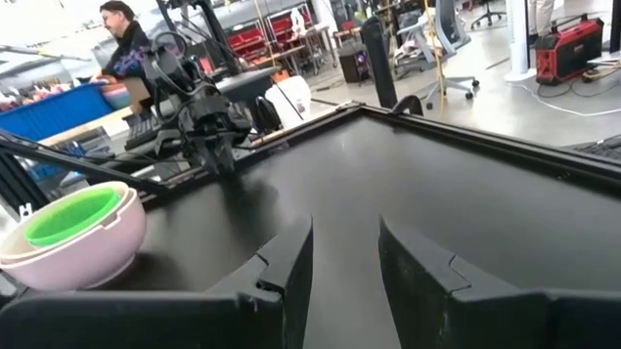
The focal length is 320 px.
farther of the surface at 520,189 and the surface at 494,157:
The surface at 494,157
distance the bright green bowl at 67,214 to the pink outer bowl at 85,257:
133 millimetres
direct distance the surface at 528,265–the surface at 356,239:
249 millimetres
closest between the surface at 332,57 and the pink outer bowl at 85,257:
The pink outer bowl at 85,257
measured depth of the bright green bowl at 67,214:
509 millimetres
